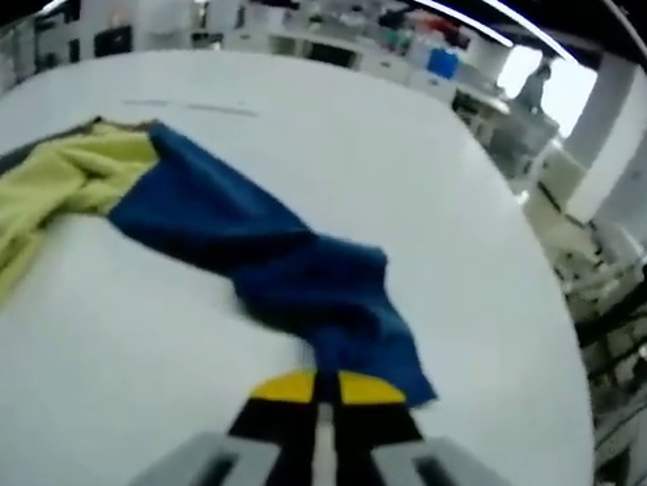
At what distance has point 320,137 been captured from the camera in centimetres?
35.4

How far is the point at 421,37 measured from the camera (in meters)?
4.26

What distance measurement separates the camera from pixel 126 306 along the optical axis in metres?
0.14

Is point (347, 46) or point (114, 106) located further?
point (347, 46)

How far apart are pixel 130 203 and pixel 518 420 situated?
1.182 feet

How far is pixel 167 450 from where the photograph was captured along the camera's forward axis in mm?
94

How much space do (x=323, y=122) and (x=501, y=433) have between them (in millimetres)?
438

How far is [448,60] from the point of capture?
6.019ft

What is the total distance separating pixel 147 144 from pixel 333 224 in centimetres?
21.3

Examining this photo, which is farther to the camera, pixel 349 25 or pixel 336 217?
pixel 349 25

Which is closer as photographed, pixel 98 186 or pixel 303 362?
pixel 303 362

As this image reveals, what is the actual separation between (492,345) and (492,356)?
1.0 cm

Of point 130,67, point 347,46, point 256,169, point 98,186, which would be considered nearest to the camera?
point 98,186

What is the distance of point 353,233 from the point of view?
234mm

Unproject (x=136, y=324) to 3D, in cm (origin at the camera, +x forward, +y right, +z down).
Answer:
(13.6, -11.5, 5.0)

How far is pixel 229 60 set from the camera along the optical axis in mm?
664

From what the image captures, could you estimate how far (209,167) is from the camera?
23.2 cm

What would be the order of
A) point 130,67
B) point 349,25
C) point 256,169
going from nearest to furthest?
point 256,169
point 130,67
point 349,25

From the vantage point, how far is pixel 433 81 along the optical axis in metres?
1.82

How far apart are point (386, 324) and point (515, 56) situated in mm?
7174

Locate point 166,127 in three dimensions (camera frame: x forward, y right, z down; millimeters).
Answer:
(288, -201, -149)

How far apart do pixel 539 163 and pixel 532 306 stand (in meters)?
2.41

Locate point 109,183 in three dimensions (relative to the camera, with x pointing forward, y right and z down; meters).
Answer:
(0.196, -0.201, -0.057)
